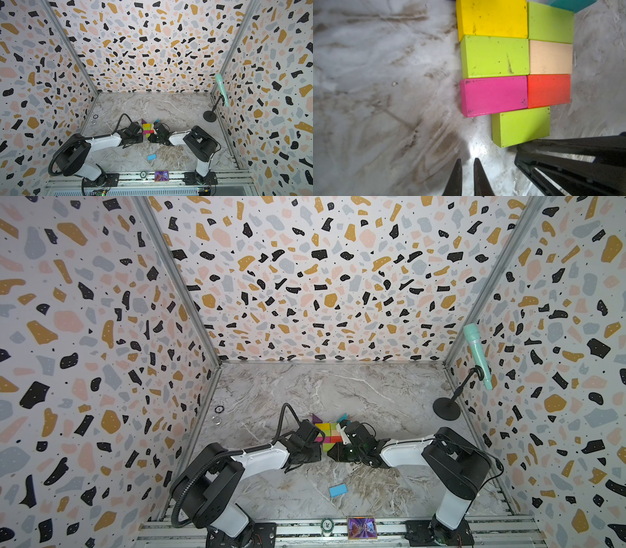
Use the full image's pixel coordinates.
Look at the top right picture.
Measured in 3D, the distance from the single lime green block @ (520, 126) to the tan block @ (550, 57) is 7.0 cm.
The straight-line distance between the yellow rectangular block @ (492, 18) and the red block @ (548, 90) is 8.3 cm.
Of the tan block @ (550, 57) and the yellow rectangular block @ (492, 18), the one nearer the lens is the yellow rectangular block.
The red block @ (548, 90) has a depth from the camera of 11.0 cm.
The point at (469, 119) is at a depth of 10.1 cm.
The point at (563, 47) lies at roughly 11.2 cm from the camera.
